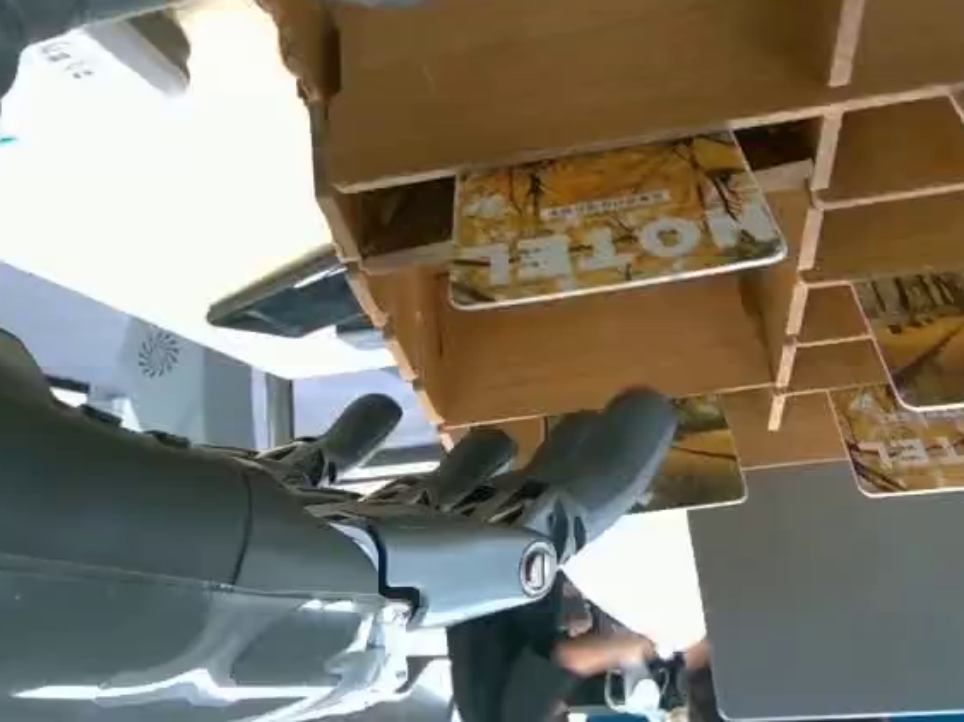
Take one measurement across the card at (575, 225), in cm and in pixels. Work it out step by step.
Physical size ≈ 5.4 cm
Opposite edges: (455, 244), (763, 196)
Size in pixels = √((763 − 455)² + (244 − 196)²) = 312 px
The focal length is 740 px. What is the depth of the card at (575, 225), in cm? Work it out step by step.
Distance = focal length × physical size ÷ size in pixels = 740 × 5.4 ÷ 312 = 12.8 cm
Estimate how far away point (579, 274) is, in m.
0.122
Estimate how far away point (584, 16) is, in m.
0.152
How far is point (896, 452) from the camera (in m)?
0.203
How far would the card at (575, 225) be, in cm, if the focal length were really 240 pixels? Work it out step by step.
Distance = focal length × physical size ÷ size in pixels = 240 × 5.4 ÷ 312 = 4.2 cm
